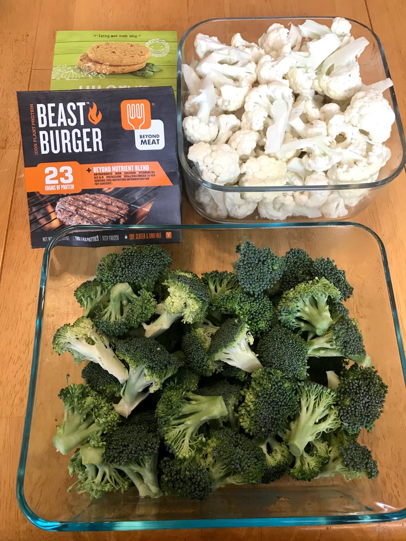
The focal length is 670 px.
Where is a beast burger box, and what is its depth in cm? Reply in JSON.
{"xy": [100, 163], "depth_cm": 63.2}
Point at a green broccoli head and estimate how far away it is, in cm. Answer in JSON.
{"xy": [312, 415], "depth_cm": 51.0}
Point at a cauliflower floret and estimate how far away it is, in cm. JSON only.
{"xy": [370, 115], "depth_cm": 59.8}
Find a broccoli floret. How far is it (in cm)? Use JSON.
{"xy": [143, 369], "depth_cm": 50.8}
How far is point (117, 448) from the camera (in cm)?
49.4
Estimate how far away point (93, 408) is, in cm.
51.1
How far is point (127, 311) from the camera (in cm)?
53.7
